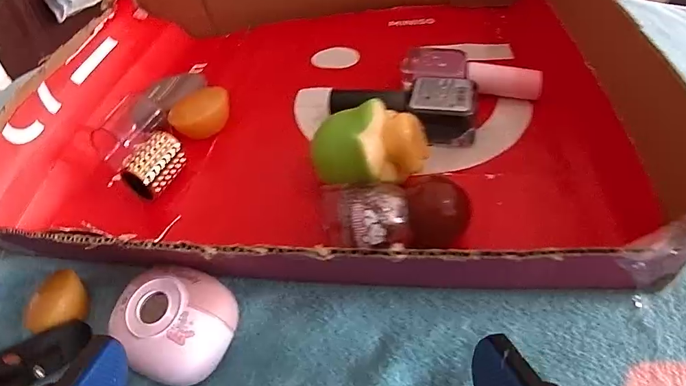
Would sliding the studded gold cylinder at (x=157, y=161) a little leftward in the image bring it nearer to the green toy at (x=371, y=142)?
no
If a tool must reach the green toy at (x=371, y=142) from the side not facing the studded gold cylinder at (x=157, y=161), is that right or left, from the camera's view?
right
